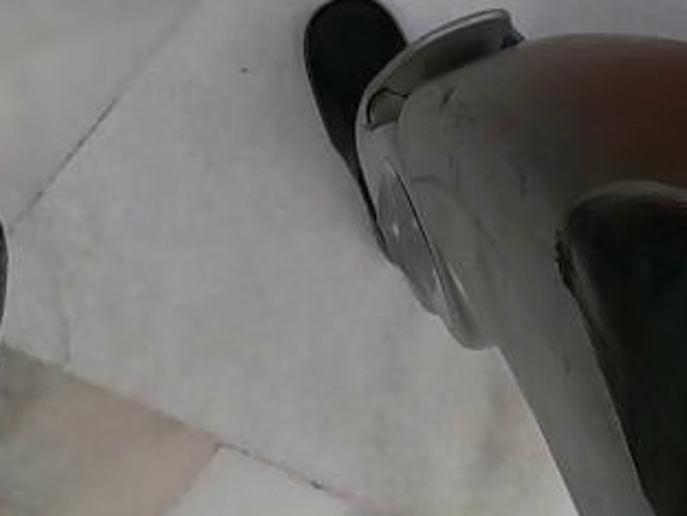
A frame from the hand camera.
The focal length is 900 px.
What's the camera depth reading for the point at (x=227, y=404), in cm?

65.5 cm

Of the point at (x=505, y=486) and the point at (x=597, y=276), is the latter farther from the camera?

no

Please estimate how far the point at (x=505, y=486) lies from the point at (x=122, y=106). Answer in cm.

38.5 cm

